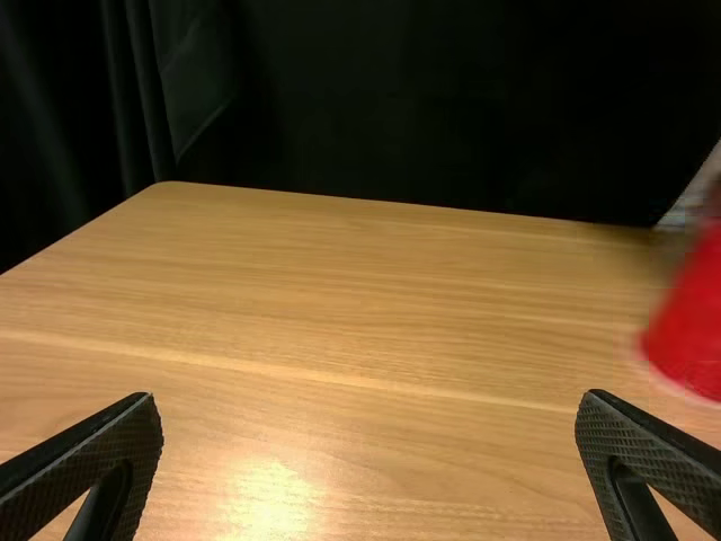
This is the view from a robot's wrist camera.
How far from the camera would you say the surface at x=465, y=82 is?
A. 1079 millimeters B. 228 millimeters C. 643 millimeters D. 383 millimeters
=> C
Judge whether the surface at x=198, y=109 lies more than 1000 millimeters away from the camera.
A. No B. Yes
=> A
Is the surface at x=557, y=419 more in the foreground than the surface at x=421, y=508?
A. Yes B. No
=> B
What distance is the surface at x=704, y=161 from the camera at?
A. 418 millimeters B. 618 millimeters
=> B
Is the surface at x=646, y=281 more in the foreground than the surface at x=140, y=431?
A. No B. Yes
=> A
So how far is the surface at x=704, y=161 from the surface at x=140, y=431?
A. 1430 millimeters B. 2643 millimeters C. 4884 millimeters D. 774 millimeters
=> D
